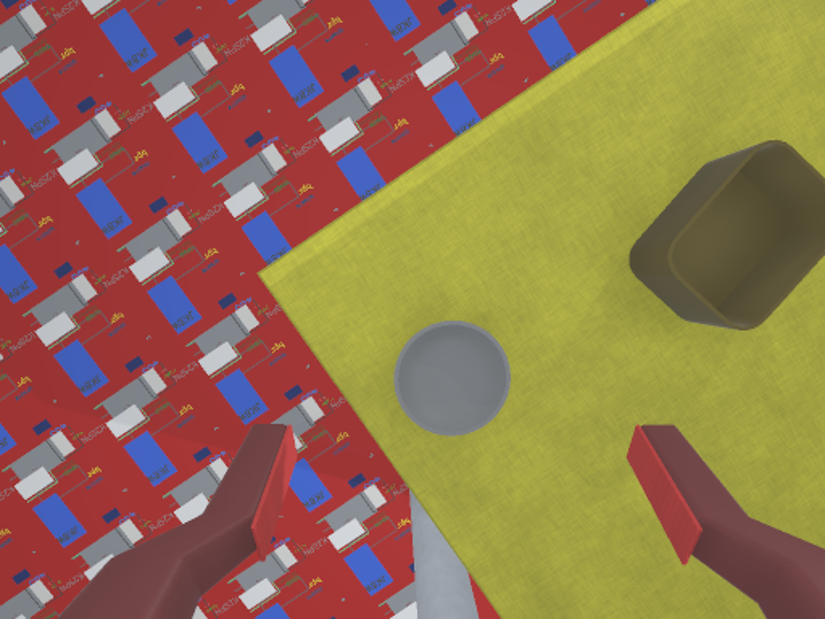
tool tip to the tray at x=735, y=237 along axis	23 cm
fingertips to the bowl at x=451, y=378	21 cm
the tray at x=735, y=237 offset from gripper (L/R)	22 cm to the right
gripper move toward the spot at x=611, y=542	14 cm to the right, 24 cm down and 13 cm forward
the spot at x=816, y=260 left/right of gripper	Right
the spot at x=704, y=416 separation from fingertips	31 cm
